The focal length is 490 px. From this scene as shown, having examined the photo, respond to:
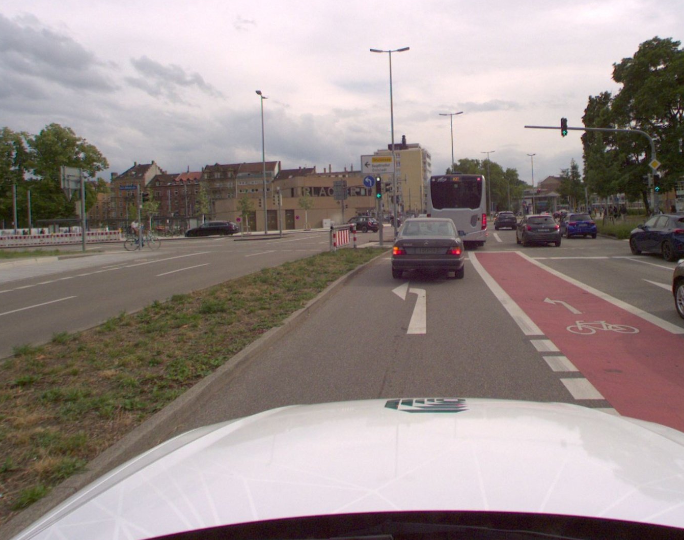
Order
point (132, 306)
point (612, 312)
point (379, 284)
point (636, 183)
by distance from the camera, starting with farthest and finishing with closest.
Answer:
point (636, 183) > point (379, 284) > point (132, 306) > point (612, 312)

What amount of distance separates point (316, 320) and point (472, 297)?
3.11 meters

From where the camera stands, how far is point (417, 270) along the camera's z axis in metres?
11.4

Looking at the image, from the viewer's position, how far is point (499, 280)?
10701 mm

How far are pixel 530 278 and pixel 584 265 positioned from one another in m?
3.30

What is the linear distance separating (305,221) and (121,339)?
66.9 metres

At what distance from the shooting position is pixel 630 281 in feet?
32.5

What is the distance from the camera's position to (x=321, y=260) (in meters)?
15.4

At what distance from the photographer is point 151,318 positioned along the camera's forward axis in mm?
7185

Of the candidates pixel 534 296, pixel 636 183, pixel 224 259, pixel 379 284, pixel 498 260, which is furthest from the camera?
pixel 636 183

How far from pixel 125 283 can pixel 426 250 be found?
745cm

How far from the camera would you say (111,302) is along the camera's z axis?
989 cm

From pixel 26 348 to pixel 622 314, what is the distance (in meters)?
7.32

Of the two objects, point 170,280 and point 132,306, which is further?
point 170,280

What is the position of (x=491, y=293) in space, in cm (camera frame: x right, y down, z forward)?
(285, 45, 910)

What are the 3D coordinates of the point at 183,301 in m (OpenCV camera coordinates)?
(-2.46, 0.45, 8.57)

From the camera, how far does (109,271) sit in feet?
54.8

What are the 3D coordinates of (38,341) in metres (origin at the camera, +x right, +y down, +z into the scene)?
(-3.57, 0.80, 6.76)

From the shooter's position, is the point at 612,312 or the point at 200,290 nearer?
the point at 612,312

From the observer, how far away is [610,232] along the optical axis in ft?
88.2

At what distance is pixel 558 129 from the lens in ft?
71.1

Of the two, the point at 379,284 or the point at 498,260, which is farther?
the point at 498,260

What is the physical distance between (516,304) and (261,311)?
4.06m
